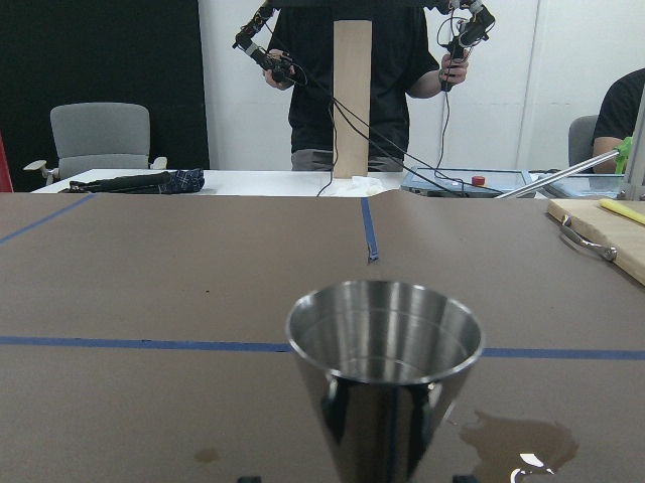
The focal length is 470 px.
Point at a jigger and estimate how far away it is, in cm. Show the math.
Position in the image: (386, 349)
Edge pixels: (365, 281), (427, 449)
Size in pixels = √((427 - 365)² + (449 - 281)²) = 179 px
Actual size ≈ 4.8 cm
Distance from the camera = focal length × actual size / size in pixels = 470 × 4.8 / 179 = 12.6 cm
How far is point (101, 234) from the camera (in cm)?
53.3
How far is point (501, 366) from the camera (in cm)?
29.7
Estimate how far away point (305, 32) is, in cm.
149.3
